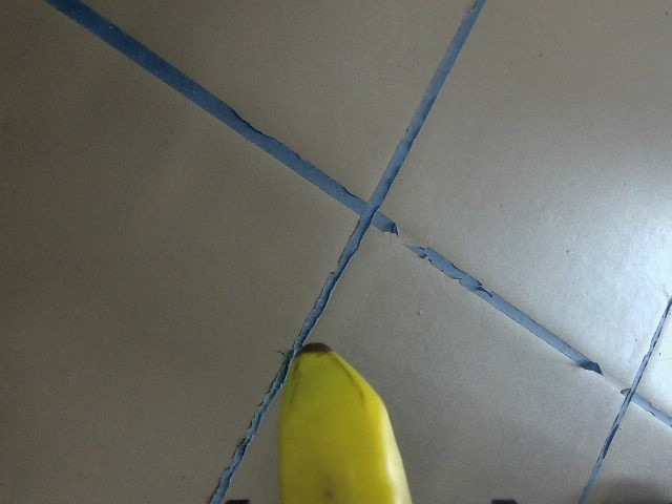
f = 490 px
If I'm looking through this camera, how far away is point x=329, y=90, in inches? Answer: Maybe 12.1 in.
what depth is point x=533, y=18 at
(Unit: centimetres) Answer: That's 38.0 cm.
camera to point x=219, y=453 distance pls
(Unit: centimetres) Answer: The depth is 31.1 cm.
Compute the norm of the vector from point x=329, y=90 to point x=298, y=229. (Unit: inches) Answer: approx 3.5 in
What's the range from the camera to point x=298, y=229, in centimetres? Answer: It's about 31.3 cm away.
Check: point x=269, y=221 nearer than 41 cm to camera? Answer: Yep
